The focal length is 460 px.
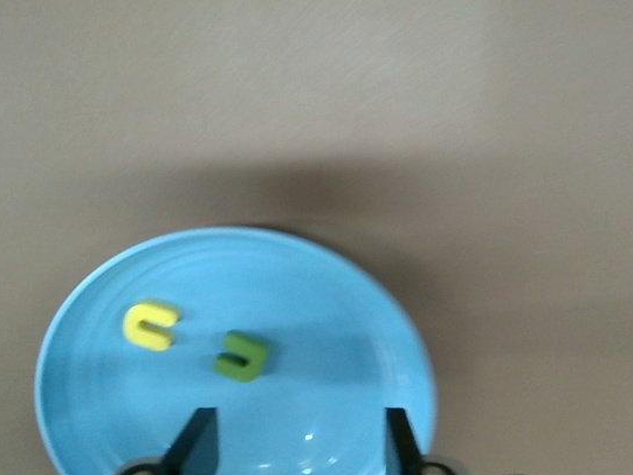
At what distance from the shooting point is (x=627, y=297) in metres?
0.228

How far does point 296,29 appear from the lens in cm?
20.0

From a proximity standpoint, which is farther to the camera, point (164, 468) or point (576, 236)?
point (576, 236)

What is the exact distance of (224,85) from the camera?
0.206 meters

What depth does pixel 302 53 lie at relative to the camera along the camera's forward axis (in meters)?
0.202

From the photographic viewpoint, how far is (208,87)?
0.206 meters

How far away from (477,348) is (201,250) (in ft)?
0.495

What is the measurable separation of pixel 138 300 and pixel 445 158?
0.162 metres

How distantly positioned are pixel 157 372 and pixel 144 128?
0.403ft

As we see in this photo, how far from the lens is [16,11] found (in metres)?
0.200

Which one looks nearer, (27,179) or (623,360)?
(27,179)

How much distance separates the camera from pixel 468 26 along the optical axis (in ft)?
0.652

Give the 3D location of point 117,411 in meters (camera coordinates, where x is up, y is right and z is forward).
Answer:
(-0.092, -0.105, 0.236)

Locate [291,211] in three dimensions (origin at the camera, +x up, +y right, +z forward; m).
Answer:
(0.012, -0.012, 0.220)

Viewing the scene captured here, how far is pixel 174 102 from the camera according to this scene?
0.208 m

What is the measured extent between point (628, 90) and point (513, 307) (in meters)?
0.114

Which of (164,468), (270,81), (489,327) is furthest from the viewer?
(489,327)

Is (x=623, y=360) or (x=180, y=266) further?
(x=623, y=360)

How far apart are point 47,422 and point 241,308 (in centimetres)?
10.9

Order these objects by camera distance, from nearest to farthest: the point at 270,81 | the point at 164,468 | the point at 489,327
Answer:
the point at 164,468 → the point at 270,81 → the point at 489,327

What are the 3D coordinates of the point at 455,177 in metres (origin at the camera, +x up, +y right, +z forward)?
(0.028, 0.066, 0.215)

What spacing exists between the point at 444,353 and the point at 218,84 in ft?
0.572

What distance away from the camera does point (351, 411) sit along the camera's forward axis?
0.239 meters
